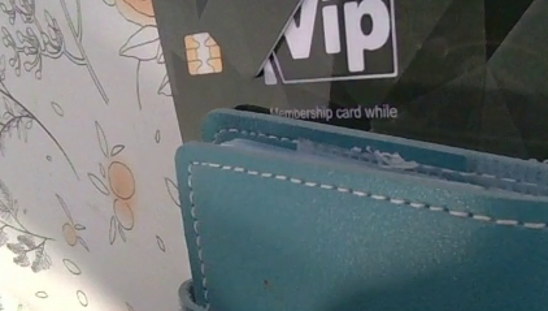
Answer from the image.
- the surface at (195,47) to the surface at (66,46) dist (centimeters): 5.7
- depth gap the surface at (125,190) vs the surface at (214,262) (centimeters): 5.3
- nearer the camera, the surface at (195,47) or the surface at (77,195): surface at (195,47)
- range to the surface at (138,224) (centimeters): 15.6
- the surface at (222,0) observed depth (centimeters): 11.5
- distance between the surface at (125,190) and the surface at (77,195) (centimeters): 2.8
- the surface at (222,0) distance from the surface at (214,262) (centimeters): 5.2
